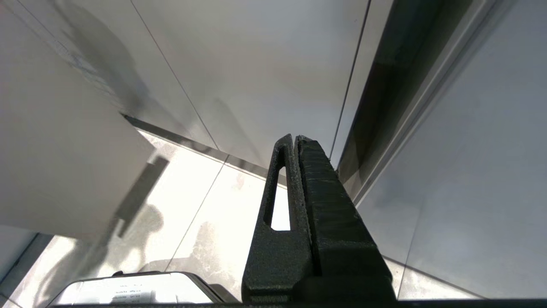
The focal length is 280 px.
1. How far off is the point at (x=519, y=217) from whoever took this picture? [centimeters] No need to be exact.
Around 26 centimeters.
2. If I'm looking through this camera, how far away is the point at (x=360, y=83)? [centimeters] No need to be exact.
I'd estimate 31 centimeters.
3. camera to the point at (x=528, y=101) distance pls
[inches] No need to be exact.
It's 6 inches away.
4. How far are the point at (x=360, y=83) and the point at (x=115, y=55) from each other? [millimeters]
roughly 496 millimeters
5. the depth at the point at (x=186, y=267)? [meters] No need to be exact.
Maybe 0.80 meters.
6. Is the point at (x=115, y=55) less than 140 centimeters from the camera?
Yes
